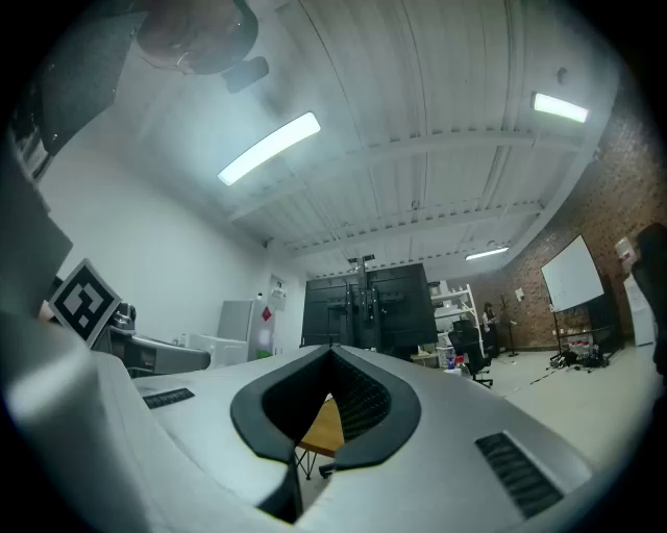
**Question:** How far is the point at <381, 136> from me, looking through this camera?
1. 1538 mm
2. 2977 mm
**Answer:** 1.

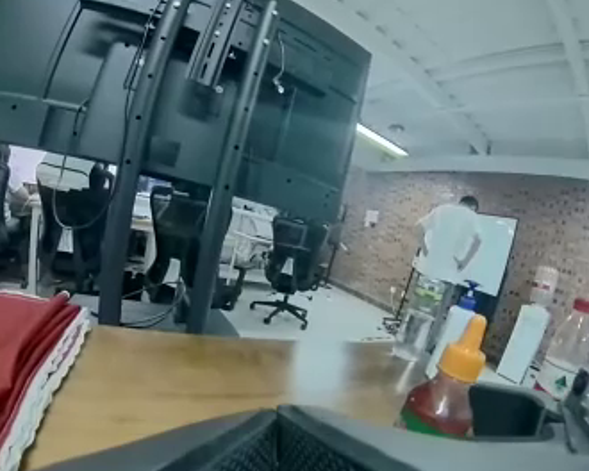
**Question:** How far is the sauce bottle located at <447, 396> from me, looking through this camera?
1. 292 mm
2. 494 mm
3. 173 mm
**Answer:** 3.

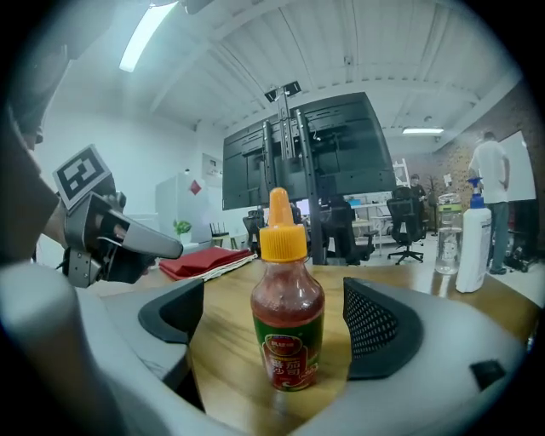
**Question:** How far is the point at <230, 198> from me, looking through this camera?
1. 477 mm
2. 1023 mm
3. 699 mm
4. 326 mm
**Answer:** 2.

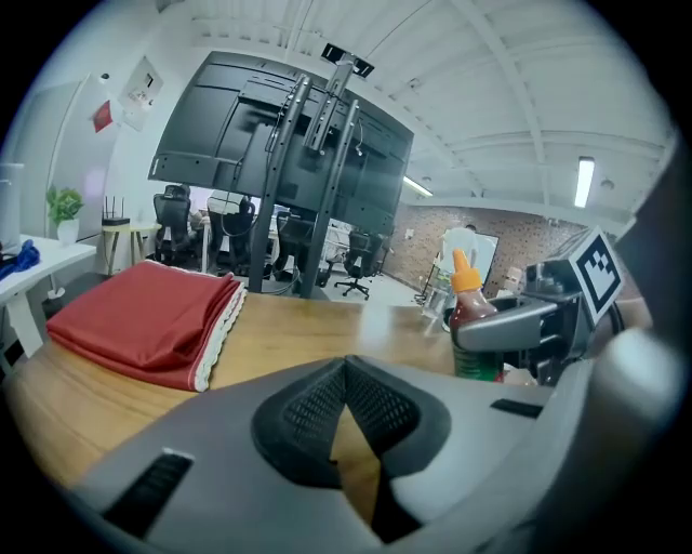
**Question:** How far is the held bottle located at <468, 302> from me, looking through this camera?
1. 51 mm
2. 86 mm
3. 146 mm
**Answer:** 3.

